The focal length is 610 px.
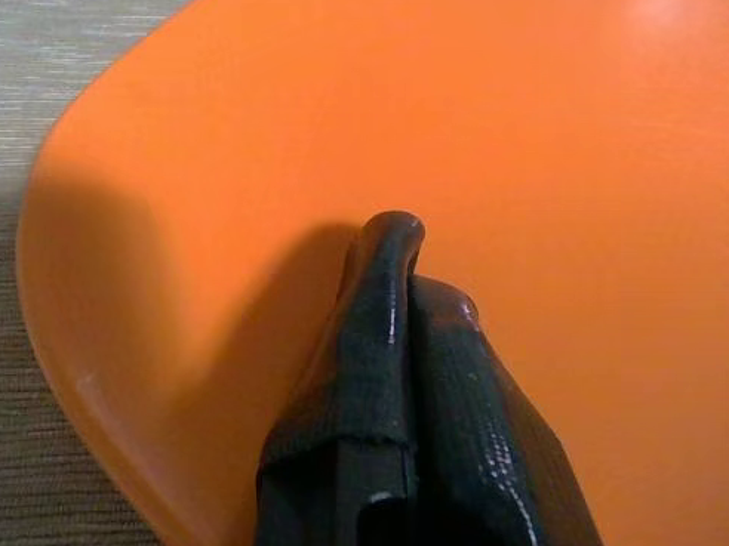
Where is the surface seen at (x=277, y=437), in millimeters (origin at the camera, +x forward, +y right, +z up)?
(66, -10, -18)

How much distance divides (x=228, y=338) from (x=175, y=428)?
0.056 ft

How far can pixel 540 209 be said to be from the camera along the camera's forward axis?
115 mm

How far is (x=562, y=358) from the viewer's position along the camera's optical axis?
0.095 metres

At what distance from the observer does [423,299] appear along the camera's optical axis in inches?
3.14

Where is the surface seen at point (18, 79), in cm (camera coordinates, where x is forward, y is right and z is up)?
(13.3, -8.1, 4.5)

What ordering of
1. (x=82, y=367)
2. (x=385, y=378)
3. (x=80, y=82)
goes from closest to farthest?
1. (x=385, y=378)
2. (x=82, y=367)
3. (x=80, y=82)

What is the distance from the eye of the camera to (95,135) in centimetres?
11.4

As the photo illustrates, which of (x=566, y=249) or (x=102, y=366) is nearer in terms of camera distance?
(x=102, y=366)

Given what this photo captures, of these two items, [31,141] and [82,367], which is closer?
[82,367]

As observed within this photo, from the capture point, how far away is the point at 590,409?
0.090 metres

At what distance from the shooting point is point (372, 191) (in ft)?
0.382

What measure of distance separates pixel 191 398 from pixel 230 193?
4.3cm

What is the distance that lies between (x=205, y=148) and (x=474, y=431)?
0.267 ft

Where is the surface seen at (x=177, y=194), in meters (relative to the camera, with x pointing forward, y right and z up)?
(0.110, -0.035, 0.015)

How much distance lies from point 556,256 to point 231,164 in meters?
0.064

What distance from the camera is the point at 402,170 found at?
11.9 centimetres

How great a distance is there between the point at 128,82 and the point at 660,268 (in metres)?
0.112

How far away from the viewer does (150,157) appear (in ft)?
0.372

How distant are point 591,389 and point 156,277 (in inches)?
2.82

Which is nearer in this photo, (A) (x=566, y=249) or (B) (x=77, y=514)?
(B) (x=77, y=514)

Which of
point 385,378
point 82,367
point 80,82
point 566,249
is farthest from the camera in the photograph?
point 80,82

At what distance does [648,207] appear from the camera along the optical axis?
11.6 centimetres
